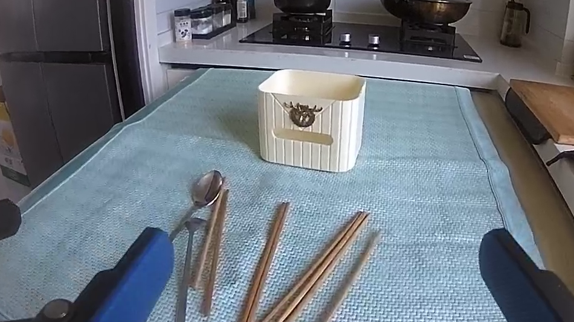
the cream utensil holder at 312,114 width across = 6.3 in.
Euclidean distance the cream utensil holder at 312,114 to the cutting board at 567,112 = 20.3 in.
